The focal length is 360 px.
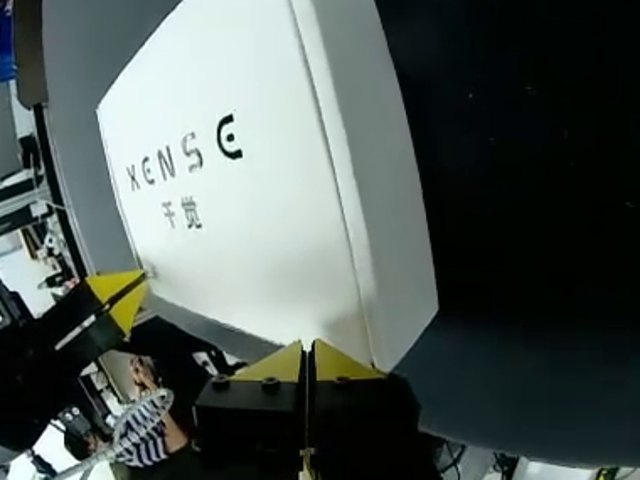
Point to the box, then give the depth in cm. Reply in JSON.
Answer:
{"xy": [273, 150], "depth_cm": 9.5}

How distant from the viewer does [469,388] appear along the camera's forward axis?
0.130 meters

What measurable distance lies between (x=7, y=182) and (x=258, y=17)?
309.4cm

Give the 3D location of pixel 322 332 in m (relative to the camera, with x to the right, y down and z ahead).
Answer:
(0.001, 0.030, 0.111)

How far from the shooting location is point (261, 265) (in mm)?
119

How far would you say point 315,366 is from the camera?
9.3 cm

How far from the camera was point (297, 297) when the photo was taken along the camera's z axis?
11.3 cm

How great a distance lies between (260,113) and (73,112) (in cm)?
47.8

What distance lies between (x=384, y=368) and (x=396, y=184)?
0.181 ft

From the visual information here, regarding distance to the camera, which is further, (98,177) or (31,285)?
(31,285)

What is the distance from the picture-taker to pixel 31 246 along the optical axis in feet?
5.633

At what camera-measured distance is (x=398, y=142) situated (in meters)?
0.105

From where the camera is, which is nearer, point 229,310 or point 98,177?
point 229,310

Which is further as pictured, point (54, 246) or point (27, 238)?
point (27, 238)

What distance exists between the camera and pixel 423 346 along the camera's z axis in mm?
138

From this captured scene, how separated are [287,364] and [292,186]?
49mm

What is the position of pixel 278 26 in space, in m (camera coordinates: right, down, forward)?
(-0.010, -0.054, 0.078)

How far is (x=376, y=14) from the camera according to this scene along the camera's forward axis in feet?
0.315
